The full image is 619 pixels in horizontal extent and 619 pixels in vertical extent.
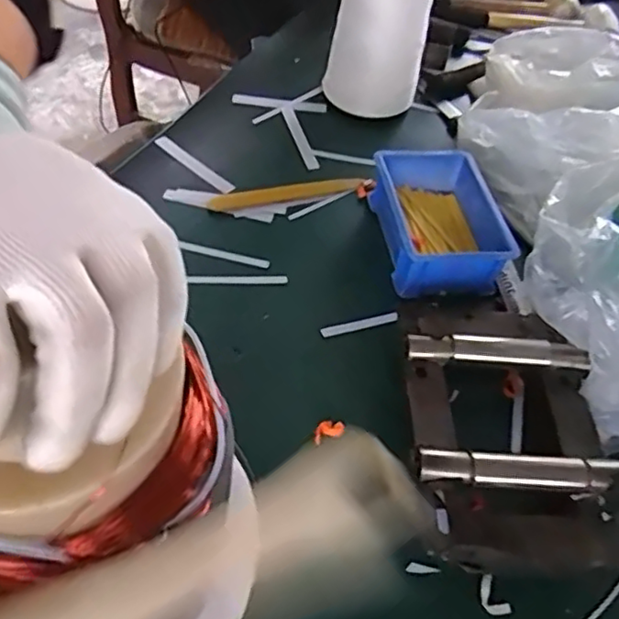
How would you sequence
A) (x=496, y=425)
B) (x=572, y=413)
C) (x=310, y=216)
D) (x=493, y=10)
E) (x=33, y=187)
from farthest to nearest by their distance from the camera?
(x=493, y=10)
(x=310, y=216)
(x=496, y=425)
(x=572, y=413)
(x=33, y=187)

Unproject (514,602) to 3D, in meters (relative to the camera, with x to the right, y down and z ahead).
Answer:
(0.126, 0.181, 0.407)

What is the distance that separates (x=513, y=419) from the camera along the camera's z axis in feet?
1.627

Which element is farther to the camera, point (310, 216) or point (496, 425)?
point (310, 216)

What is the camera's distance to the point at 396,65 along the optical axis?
0.677m

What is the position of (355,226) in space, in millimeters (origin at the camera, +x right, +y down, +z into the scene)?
(43, -81, 616)

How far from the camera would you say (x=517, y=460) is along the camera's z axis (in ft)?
1.354

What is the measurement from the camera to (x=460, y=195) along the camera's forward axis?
24.40 inches

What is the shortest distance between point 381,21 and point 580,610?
0.552 metres

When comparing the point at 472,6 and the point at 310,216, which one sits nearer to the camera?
the point at 310,216

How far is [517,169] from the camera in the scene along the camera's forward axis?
1.977 ft

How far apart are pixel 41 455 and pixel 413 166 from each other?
502 mm

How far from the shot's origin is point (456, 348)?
475mm

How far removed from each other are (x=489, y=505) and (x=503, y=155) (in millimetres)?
339

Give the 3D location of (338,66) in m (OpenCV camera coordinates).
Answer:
(0.031, -0.273, 0.702)

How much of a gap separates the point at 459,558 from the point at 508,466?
65 millimetres

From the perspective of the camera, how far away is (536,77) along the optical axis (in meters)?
0.672

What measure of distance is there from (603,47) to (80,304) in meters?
0.705

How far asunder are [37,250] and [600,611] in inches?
15.10

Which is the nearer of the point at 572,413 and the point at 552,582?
the point at 552,582

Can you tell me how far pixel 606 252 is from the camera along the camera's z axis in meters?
0.408

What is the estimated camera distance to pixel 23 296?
0.546 ft

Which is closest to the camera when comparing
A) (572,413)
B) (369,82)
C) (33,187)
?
(33,187)
